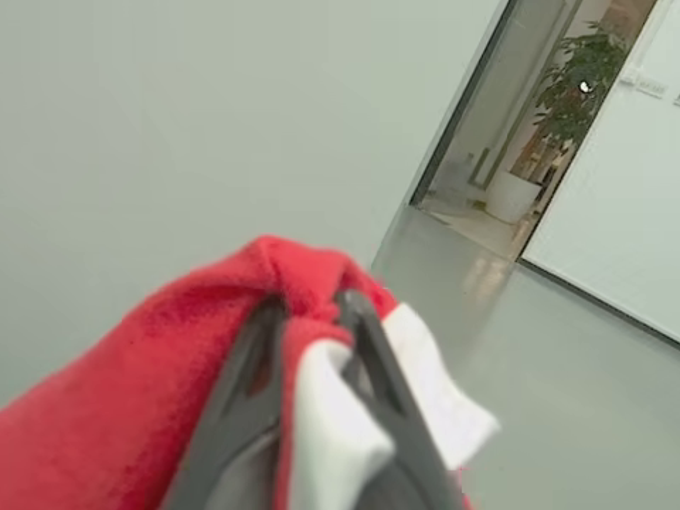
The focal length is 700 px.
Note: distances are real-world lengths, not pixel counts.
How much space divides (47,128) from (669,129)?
3.03m

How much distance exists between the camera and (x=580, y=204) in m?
3.35

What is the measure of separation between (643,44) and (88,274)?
3.09 m

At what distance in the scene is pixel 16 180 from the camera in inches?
27.35

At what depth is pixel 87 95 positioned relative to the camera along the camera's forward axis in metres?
0.71

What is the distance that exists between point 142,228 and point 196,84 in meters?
0.19

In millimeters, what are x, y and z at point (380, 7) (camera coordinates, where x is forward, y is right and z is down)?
(1006, 58, -356)

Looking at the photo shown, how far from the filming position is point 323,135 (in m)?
1.05

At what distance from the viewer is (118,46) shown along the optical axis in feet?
2.35

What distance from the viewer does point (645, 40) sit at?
127.25 inches

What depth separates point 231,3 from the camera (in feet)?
2.65

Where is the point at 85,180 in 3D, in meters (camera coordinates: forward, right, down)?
(0.759, -0.285, -0.085)

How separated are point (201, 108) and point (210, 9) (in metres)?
0.12

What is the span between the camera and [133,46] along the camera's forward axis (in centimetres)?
73.2

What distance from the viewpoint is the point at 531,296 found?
10.039 feet

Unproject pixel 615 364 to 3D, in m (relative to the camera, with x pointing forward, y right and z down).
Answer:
(2.624, 1.020, 0.406)
